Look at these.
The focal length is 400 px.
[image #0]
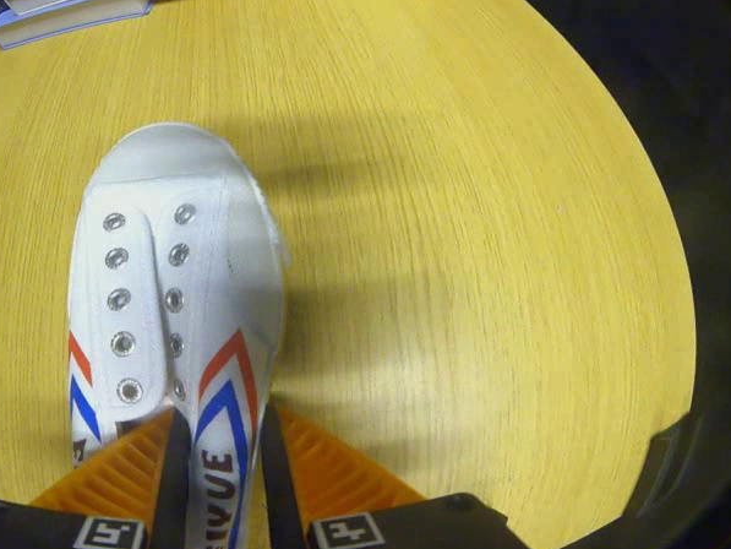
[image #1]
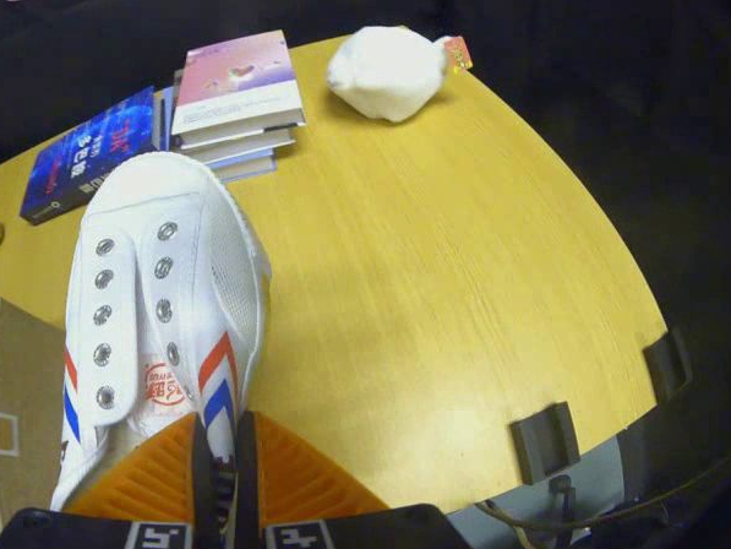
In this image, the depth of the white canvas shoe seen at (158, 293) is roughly 0.129 meters.
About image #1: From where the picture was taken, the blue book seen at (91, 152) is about 0.453 meters away.
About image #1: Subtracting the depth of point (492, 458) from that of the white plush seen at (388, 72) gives 0.145 meters.
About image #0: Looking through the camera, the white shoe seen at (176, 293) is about 0.128 meters away.
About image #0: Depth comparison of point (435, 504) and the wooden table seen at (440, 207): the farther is the wooden table seen at (440, 207).
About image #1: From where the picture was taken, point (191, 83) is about 0.461 meters away.
